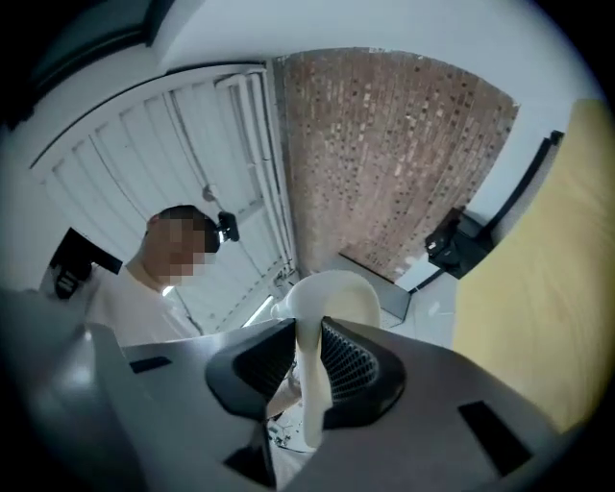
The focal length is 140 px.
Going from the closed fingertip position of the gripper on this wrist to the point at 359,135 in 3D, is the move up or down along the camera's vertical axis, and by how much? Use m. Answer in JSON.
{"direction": "up", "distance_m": 1.107}

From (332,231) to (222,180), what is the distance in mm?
1758

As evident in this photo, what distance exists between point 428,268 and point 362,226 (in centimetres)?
106.4

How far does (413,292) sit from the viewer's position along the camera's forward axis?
2.085 m

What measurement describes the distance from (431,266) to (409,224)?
705mm

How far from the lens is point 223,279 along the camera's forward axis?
251.2 centimetres

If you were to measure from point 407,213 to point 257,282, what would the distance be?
136.91 inches

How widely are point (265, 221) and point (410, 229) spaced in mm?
2418

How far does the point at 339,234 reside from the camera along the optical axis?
229.4cm

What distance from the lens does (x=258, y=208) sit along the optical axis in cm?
224.2

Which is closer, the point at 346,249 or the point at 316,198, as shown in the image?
the point at 316,198

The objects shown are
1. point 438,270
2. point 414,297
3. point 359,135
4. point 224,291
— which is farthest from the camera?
point 224,291

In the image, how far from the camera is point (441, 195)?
1024 mm

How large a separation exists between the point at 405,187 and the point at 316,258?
237.0 centimetres

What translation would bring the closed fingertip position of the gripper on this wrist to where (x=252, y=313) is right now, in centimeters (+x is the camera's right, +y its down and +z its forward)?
(-144.2, 161.9, 336.9)

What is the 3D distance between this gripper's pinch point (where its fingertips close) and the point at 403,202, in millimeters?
1656

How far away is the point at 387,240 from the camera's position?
70.23 inches

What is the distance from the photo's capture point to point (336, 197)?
1816mm

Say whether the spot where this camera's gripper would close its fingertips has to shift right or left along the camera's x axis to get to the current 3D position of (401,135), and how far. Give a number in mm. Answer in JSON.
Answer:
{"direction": "right", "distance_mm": 780}

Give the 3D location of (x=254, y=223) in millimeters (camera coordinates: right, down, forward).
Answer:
(-982, -463, 2544)

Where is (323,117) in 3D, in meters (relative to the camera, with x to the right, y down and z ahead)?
(0.148, -1.308, 1.170)

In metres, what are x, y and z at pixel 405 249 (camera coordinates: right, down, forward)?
(1.251, 0.005, 1.684)

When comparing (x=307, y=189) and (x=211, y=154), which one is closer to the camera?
(x=211, y=154)

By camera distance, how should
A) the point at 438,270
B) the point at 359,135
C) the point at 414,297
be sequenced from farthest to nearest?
the point at 414,297
the point at 438,270
the point at 359,135

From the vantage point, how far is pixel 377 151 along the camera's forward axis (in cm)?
114.1

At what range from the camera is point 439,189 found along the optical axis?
39.60 inches
